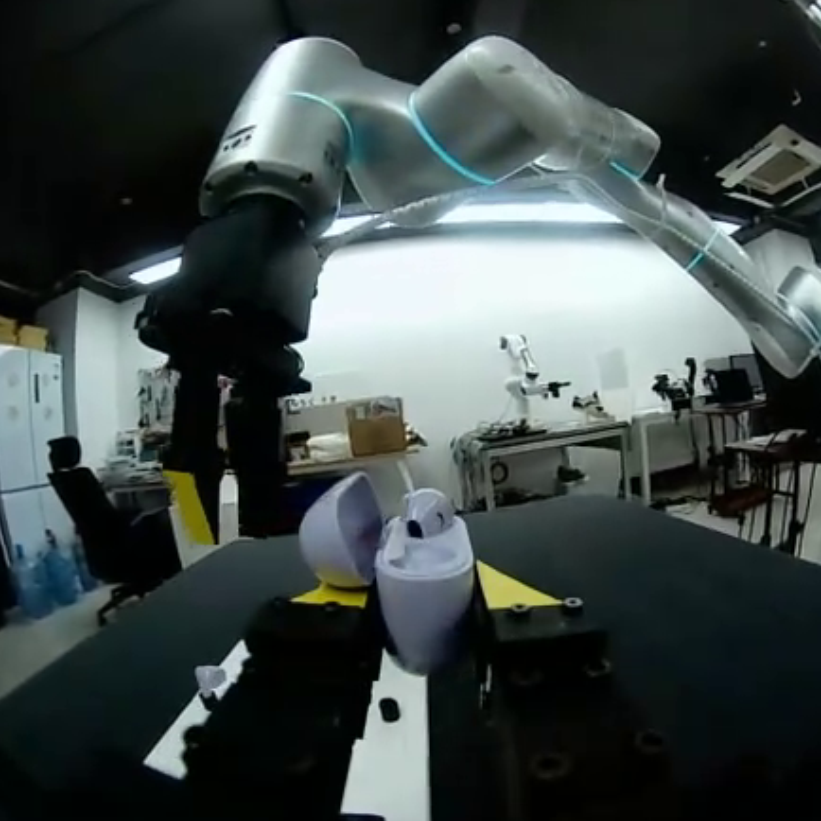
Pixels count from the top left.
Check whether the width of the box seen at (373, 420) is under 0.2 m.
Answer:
No
